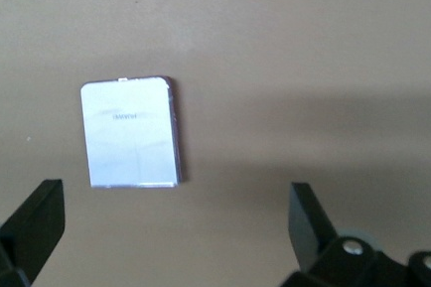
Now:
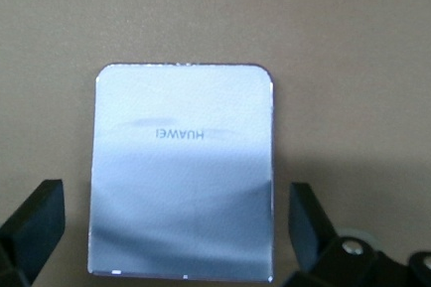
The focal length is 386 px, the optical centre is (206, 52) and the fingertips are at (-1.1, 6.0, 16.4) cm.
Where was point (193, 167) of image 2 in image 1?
[133, 132]
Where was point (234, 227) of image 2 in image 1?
[156, 160]
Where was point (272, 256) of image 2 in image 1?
[177, 172]
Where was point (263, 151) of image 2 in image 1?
[166, 121]
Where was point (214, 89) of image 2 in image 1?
[138, 92]
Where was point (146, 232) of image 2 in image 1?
[115, 166]
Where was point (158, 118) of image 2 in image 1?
[113, 109]
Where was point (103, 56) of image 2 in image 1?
[84, 76]
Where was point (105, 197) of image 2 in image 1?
[93, 150]
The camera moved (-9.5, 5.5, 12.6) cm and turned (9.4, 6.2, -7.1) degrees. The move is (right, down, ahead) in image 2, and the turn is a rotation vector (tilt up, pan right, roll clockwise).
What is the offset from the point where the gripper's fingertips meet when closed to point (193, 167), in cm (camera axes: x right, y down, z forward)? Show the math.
In image 1: (133, 132)
Lens distortion: small
Without the rotation = (133, 132) rotated by (-9.4, -6.2, 7.1) degrees = (70, 191)
Disparity in x = 70 - 193 = -123 px
Pixels from centre = 70 - 206 = -136 px
Depth = (focal length * move right - pixels from centre * move ahead) / disparity = (386 * (-9.5) - (-136) * 12.6) / (-123) = (-3667 - (-1713.6)) / (-123) = -1953.4 / (-123) = 15.9 cm
Right of the camera = (x - centre x) * depth / focal length = (193 - 206) * 15.9 / 386 = -0.5 cm
Down from the camera = (y - centre y) * depth / focal length = (167 - 52) * 15.9 / 386 = 4.7 cm
From the fingertips = (right, down, depth) - fingertips = (-0.5, 4.7, 15.9) - (-1.1, 6.0, 16.4) = (0.6, -1.3, -0.5) cm
Between the fingers? maybe
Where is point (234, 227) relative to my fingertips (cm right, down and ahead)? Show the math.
In image 1: (156, 160)
Lens distortion: small
Without the rotation = (156, 160) rotated by (-9.4, -6.2, 7.1) degrees = (90, 225)
Disparity in x = 90 - 234 = -144 px
Pixels from centre = 90 - 206 = -116 px
Depth = (focal length * move right - pixels from centre * move ahead) / disparity = (386 * (-9.5) - (-116) * 12.6) / (-144) = (-3667 - (-1461.6)) / (-144) = -2205.4 / (-144) = 15.3 cm
Right of the camera = (x - centre x) * depth / focal length = (234 - 206) * 15.3 / 386 = 1.1 cm
Down from the camera = (y - centre y) * depth / focal length = (227 - 52) * 15.3 / 386 = 6.9 cm
From the fingertips = (right, down, depth) - fingertips = (1.1, 6.9, 15.3) - (-1.1, 6.0, 16.4) = (2.2, 0.9, -1.1) cm
Between the fingers? maybe
